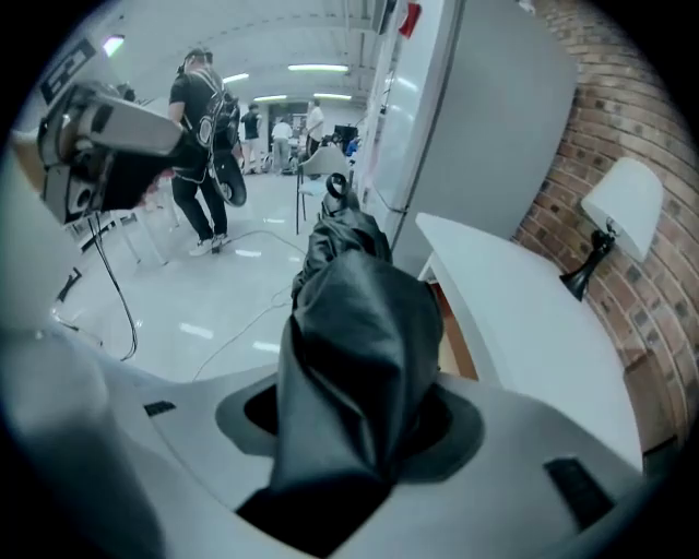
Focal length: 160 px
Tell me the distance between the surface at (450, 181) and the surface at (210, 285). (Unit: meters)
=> 1.450 m
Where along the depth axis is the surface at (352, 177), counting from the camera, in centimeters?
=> 143.3 cm
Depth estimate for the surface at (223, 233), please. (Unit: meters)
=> 1.259 m
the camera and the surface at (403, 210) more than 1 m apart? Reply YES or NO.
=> NO
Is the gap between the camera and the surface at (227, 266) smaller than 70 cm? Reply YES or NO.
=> NO
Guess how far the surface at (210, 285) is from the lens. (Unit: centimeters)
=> 96.5 cm
